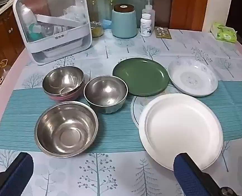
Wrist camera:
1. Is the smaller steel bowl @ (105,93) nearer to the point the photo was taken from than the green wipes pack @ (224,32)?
Yes.
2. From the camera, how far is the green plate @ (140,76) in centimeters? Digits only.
53.4
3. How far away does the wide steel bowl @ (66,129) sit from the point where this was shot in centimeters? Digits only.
41.0
